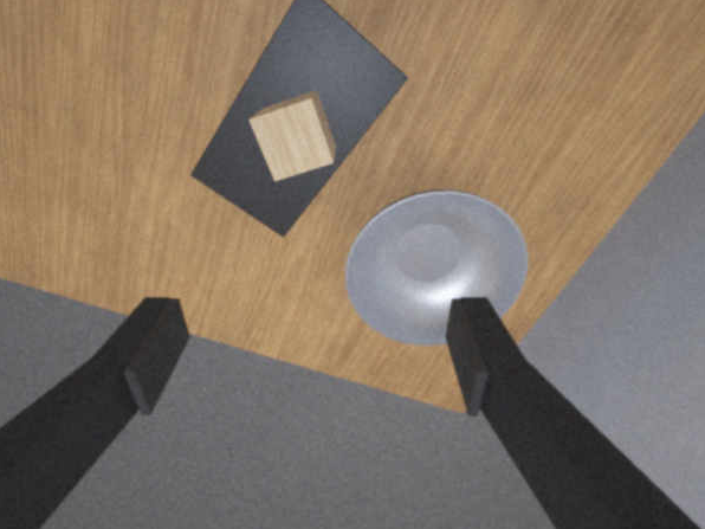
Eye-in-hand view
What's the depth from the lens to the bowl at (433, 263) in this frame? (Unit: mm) About 465 mm.
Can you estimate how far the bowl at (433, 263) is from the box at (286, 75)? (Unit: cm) About 26.8 cm.
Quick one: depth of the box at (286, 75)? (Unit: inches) About 11.0 in.
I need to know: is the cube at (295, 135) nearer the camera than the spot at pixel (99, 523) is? Yes.
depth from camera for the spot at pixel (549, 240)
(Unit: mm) About 453 mm.
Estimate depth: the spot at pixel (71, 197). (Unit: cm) About 43.0 cm.
